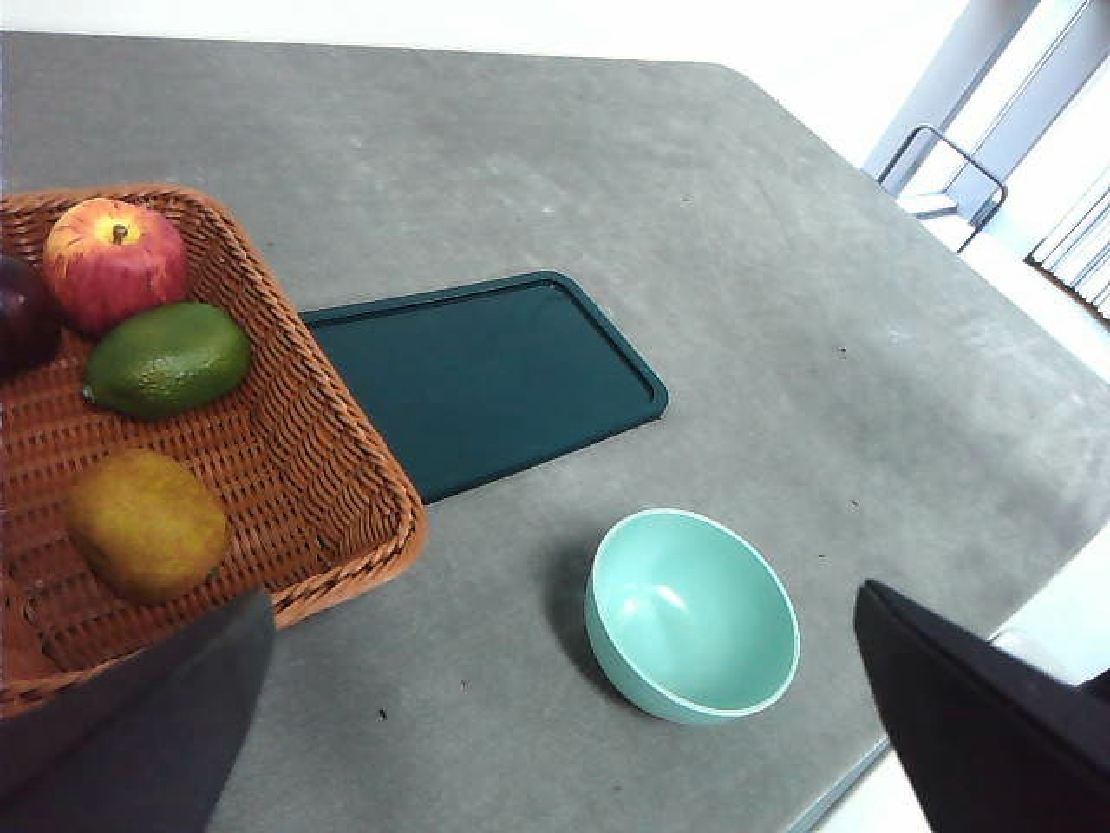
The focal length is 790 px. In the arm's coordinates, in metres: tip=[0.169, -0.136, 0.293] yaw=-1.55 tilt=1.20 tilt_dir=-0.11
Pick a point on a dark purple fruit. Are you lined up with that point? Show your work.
Dark purple fruit: at (28, 311)
Going straight down, the gripper lands: below the image
Error right in the image ≈ -0.218 m
Error up in the image ≈ 0.254 m
Image right, in the arm's axes = (cos(yaw), sin(yaw)) = (cos(-1.55), sin(-1.55)) = (0.021, -1.000)
Image up, in the arm's axes = (-sin(yaw), cos(yaw)) = (1.000, 0.021)
Move = error right × image right + error up × image up = -0.218 × (0.021, -1.000) + 0.254 × (1.000, 0.021) = (0.249, 0.223) m
Target = tip + move = (0.169, -0.136) + (0.249, 0.223) = (0.418, 0.087) m
Length of the move = √(0.249² + 0.223²) = 0.334 m
Lined up (within 0.02 m)? 0.334 ≥ 0.02, so no
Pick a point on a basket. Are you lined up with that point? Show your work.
Basket: at (325, 512)
Going straight down, the gripper lands: below the image
Error right in the image ≈ -0.057 m
Error up in the image ≈ 0.199 m
Image right, in the arm's axes = (cos(yaw), sin(yaw)) = (cos(-1.55), sin(-1.55)) = (0.021, -1.000)
Image up, in the arm's axes = (-sin(yaw), cos(yaw)) = (1.000, 0.021)
Move = error right × image right + error up × image up = -0.057 × (0.021, -1.000) + 0.199 × (1.000, 0.021) = (0.198, 0.061) m
Target = tip + move = (0.169, -0.136) + (0.198, 0.061) = (0.367, -0.075) m
Length of the move = √(0.198² + 0.061²) = 0.207 m
Lined up (within 0.02 m)? 0.207 ≥ 0.02, so no
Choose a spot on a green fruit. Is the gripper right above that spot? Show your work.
Green fruit: at (176, 356)
Going straight down, the gripper lands: below the image
Error right in the image ≈ -0.146 m
Error up in the image ≈ 0.247 m
Image right, in the arm's axes = (cos(yaw), sin(yaw)) = (cos(-1.55), sin(-1.55)) = (0.021, -1.000)
Image up, in the arm's axes = (-sin(yaw), cos(yaw)) = (1.000, 0.021)
Move = error right × image right + error up × image up = -0.146 × (0.021, -1.000) + 0.247 × (1.000, 0.021) = (0.244, 0.151) m
Target = tip + move = (0.169, -0.136) + (0.244, 0.151) = (0.413, 0.015) m
Length of the move = √(0.244² + 0.151²) = 0.287 m
Lined up (within 0.02 m)? 0.287 ≥ 0.02, so no
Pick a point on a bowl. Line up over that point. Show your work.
Bowl: at (691, 623)
Going straight down, the gripper lands: below the image
Error right in the image ≈ 0.164 m
Error up in the image ≈ 0.194 m
Image right, in the arm's axes = (cos(yaw), sin(yaw)) = (cos(-1.55), sin(-1.55)) = (0.021, -1.000)
Image up, in the arm's axes = (-sin(yaw), cos(yaw)) = (1.000, 0.021)
Move = error right × image right + error up × image up = 0.164 × (0.021, -1.000) + 0.194 × (1.000, 0.021) = (0.197, -0.160) m
Target = tip + move = (0.169, -0.136) + (0.197, -0.160) = (0.366, -0.296) m
Length of the move = √(0.197² + (-0.160)²) = 0.254 m
Lined up already (within 0.02 m)? 0.254 ≥ 0.02, so no
